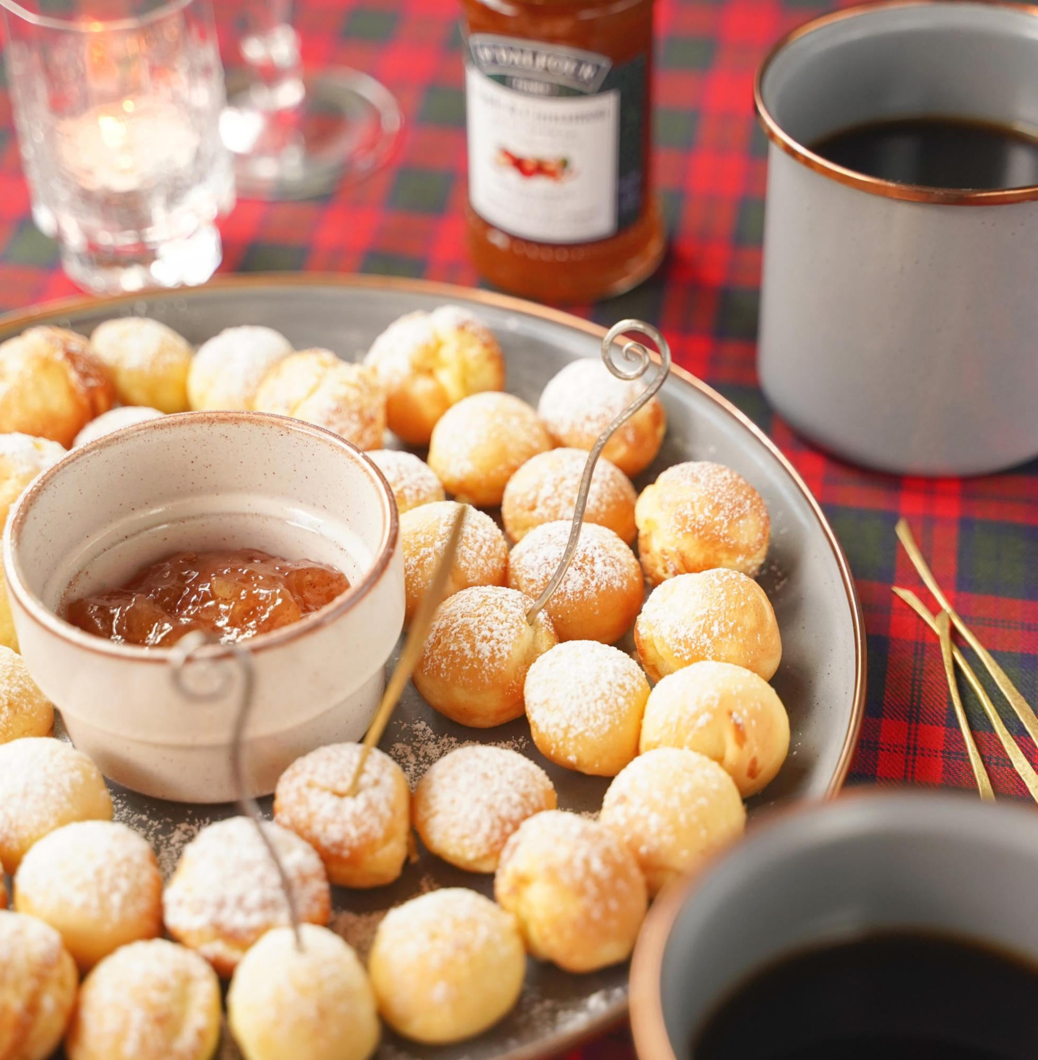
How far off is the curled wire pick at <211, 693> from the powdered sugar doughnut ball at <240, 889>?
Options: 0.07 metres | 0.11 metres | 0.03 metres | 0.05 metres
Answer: 0.05 metres
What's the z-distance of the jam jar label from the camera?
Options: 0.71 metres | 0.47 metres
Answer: 0.71 metres
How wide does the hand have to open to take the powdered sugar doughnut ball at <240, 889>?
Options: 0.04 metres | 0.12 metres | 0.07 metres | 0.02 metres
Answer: 0.04 metres
